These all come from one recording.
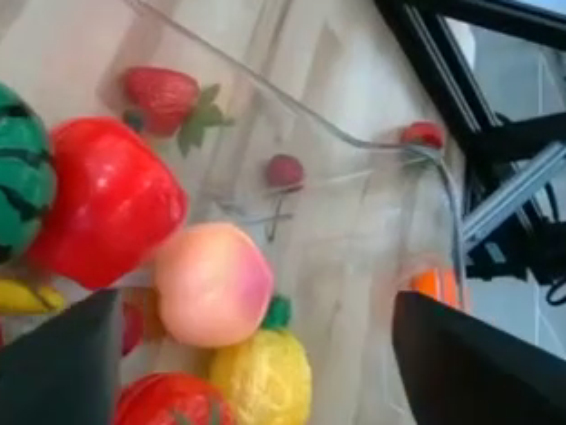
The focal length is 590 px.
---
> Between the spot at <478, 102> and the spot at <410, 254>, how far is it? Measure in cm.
It comes to 21.9 cm.
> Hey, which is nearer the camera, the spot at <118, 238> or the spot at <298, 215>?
Closer: the spot at <118, 238>
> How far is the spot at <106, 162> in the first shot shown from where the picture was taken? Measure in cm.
Around 18.6 cm.
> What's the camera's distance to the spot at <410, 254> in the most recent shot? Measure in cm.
Depth: 51.1 cm.
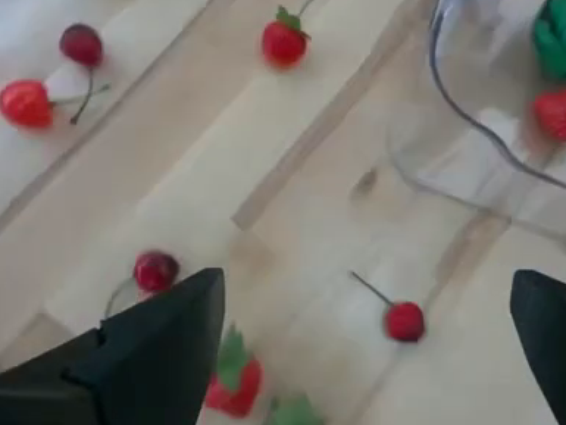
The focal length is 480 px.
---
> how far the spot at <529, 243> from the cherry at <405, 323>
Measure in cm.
Around 9.8 cm, point to point.
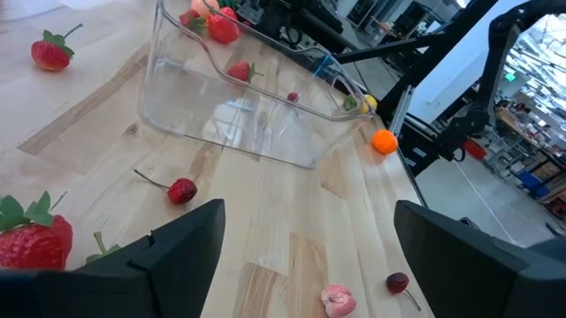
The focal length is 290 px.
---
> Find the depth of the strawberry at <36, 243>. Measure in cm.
Close to 13.4 cm.
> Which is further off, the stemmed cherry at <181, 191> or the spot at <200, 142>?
The spot at <200, 142> is the farther one.
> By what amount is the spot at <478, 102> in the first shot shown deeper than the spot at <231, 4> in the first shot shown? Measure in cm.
My estimate is 29.4 cm.
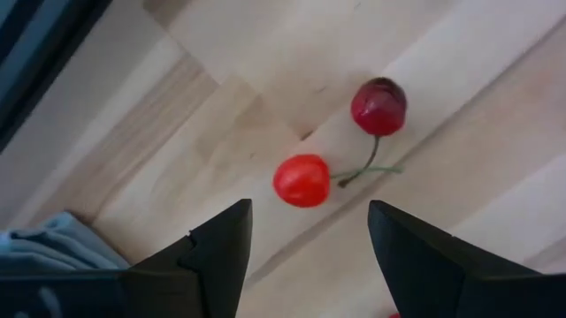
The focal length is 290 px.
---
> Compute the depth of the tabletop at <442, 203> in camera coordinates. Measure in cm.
The tabletop at <442, 203> sits about 14.3 cm away.
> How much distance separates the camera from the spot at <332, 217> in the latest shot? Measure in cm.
About 14.6 cm from the camera.
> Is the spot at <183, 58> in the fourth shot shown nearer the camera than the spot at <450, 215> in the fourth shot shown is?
Yes
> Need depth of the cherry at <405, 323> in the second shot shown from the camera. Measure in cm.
24.9 cm.
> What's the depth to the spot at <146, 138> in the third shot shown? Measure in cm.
It's roughly 21.8 cm from the lens.
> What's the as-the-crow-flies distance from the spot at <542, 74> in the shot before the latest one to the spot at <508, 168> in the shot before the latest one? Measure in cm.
It's about 110.8 cm.
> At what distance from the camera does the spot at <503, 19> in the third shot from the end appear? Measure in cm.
The spot at <503, 19> in the third shot from the end sits about 30.7 cm away.
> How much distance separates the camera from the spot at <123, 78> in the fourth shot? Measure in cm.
The depth is 12.5 cm.
